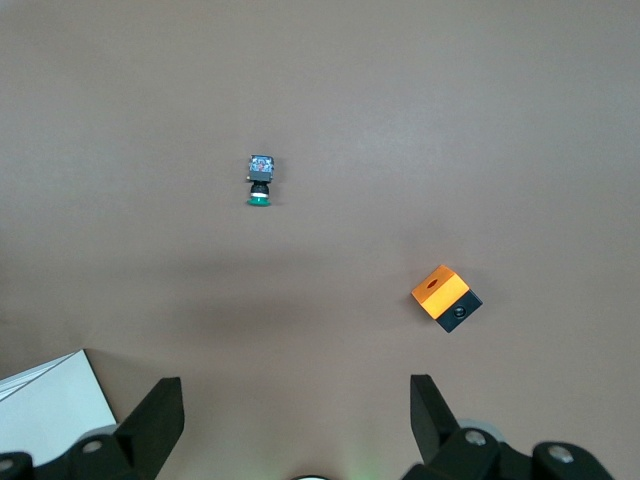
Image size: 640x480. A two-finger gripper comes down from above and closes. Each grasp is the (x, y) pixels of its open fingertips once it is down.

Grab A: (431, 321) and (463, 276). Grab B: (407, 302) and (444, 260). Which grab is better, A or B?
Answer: A

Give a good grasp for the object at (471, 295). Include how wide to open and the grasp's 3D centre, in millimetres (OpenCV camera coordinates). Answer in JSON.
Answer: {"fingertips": [[425, 317], [468, 279]], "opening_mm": 90, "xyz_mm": [197, 91, 613]}

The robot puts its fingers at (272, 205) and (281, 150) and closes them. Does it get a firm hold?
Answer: No

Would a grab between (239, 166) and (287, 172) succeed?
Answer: Yes

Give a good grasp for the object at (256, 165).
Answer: [[244, 177], [278, 183]]

